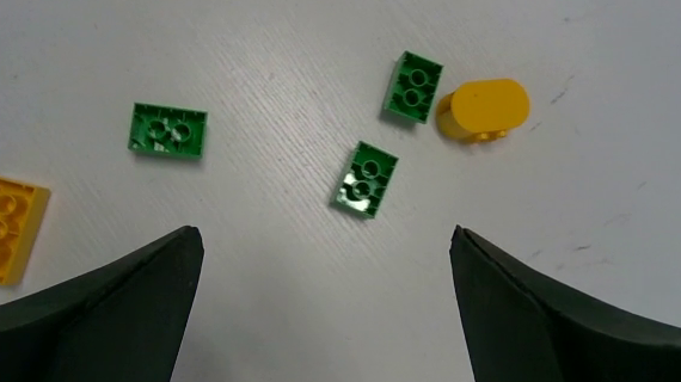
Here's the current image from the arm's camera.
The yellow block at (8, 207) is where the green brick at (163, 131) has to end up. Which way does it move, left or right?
left
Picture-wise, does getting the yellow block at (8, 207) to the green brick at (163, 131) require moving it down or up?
up
